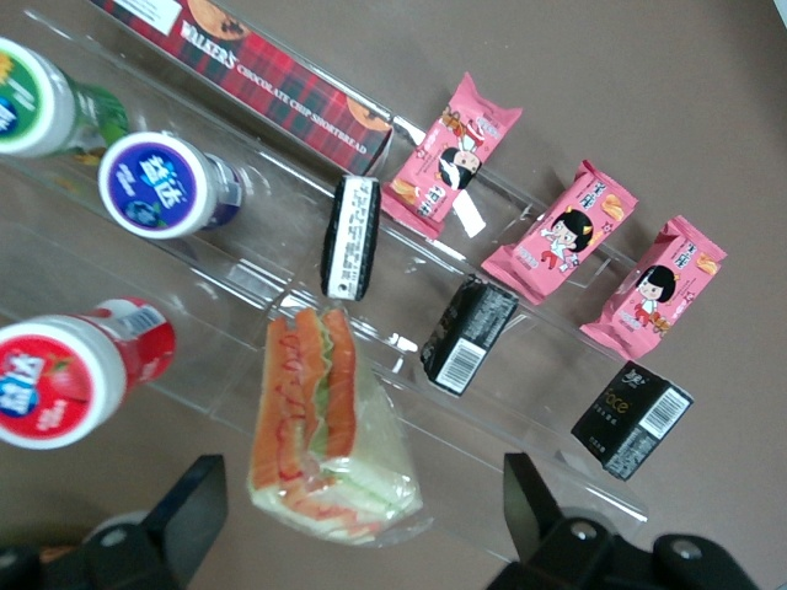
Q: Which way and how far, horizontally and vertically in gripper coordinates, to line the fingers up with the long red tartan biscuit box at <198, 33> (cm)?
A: left by 11.3 centimetres / up by 19.4 centimetres
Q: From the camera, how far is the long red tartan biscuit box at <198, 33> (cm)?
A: 28.5 centimetres
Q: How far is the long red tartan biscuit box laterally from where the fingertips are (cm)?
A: left by 11.3 centimetres
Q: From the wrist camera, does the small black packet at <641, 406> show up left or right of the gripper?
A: right
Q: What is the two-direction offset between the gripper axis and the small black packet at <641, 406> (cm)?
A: right by 17.2 centimetres / down by 4.2 centimetres
